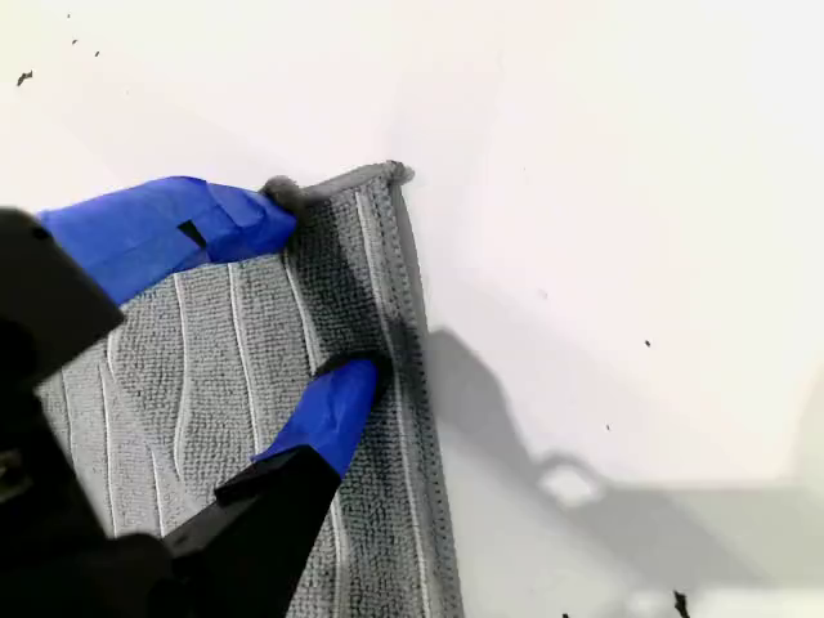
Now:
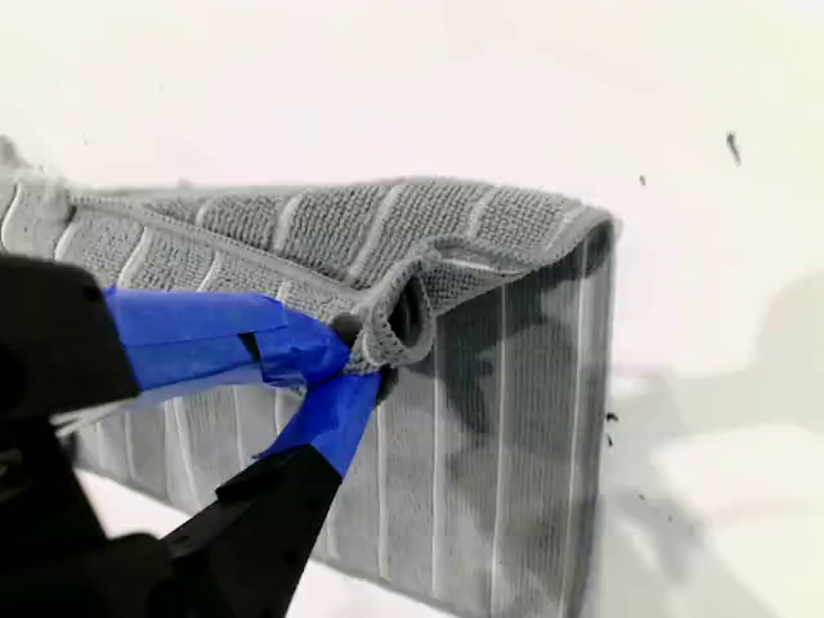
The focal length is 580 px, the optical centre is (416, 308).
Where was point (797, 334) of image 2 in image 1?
out of view
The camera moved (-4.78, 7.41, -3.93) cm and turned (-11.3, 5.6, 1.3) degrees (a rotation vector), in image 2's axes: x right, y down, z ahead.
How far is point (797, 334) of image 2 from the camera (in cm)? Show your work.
In image 1: out of view, so can't triangulate
Depth ≈ 15.0 cm
